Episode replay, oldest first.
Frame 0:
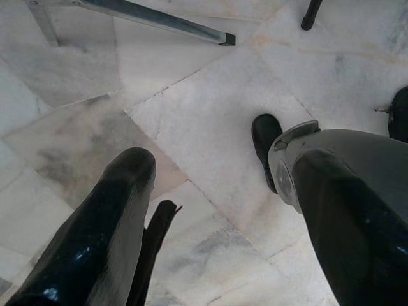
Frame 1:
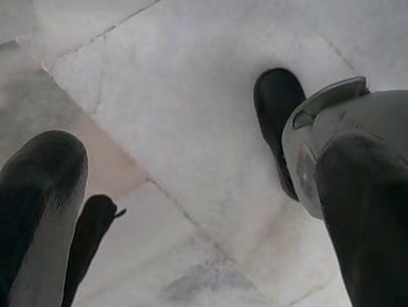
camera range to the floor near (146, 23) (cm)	58.0
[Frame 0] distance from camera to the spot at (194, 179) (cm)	63.3
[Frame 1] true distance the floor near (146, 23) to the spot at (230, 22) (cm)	11.5
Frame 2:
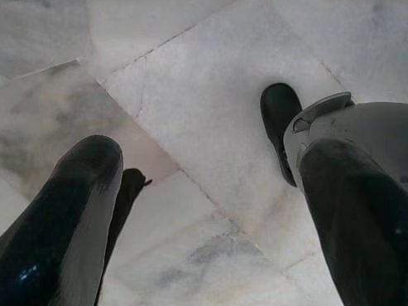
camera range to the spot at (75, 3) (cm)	57.0
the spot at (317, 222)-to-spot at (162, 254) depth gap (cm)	59.4
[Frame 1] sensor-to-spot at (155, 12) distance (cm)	57.7
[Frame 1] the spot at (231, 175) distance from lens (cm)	63.2
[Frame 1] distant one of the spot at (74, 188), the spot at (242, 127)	spot at (242, 127)
